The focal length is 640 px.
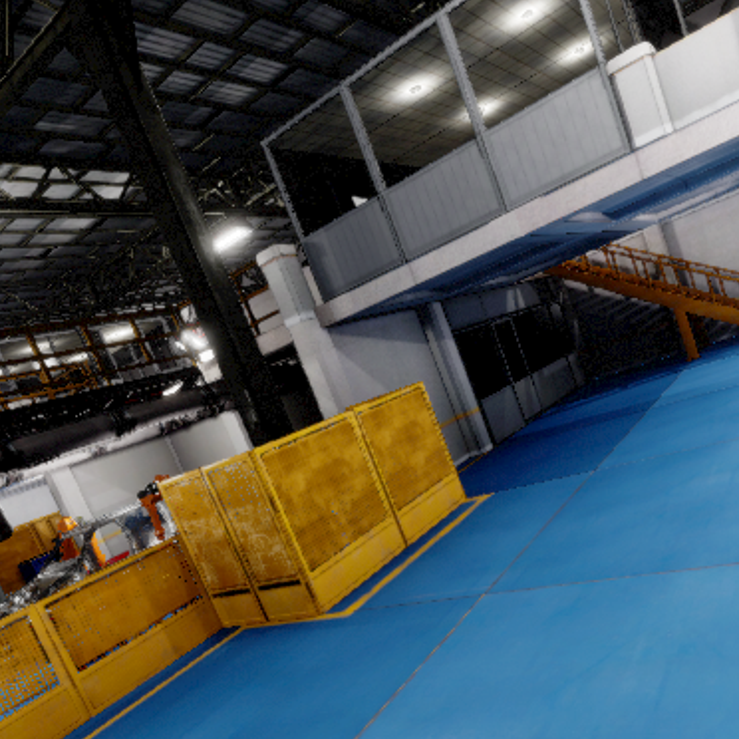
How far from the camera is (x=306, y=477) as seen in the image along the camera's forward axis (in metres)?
8.53

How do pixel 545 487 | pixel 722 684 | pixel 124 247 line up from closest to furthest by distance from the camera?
pixel 722 684, pixel 545 487, pixel 124 247

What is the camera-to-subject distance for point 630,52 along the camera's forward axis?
840 centimetres

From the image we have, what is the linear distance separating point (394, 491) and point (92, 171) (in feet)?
36.8

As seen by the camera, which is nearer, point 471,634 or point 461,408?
point 471,634

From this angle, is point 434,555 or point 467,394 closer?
point 434,555

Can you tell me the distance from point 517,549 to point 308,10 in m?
10.6

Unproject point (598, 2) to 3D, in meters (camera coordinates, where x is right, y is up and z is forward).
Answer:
(3.95, 6.09, 11.09)

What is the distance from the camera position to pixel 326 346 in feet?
40.9

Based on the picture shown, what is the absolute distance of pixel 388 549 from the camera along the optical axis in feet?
30.2

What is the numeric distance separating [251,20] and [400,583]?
1015 centimetres

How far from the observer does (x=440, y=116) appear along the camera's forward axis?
13.8m

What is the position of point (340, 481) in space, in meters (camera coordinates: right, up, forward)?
(-0.35, -1.62, 8.95)

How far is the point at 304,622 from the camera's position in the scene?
25.9ft

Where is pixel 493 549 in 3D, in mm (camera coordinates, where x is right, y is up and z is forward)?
(1594, -2308, 7725)

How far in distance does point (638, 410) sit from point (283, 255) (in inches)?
308

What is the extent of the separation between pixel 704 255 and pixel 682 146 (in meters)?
12.1

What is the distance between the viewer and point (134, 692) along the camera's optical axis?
7912 millimetres

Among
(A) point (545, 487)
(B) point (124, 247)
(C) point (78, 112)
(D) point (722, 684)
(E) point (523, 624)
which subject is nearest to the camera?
(D) point (722, 684)

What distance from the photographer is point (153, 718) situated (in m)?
6.79

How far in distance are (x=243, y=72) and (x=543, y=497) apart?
10520mm

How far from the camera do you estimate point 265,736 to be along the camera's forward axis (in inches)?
209

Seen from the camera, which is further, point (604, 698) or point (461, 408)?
point (461, 408)
